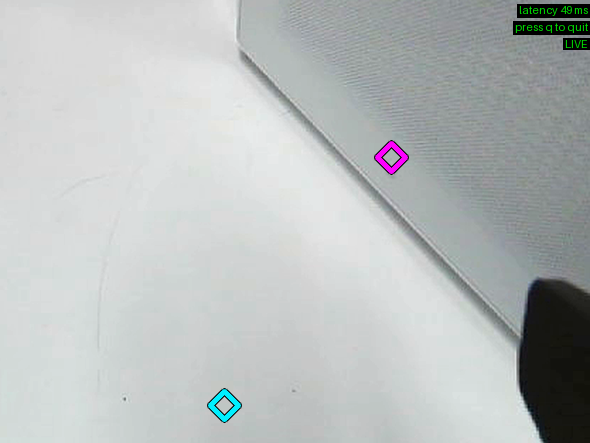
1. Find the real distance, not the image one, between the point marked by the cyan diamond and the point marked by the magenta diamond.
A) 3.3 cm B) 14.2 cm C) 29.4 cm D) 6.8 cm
B
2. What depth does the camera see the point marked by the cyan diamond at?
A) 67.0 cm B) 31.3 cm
B
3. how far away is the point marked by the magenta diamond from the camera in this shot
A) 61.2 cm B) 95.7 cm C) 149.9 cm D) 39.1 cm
D
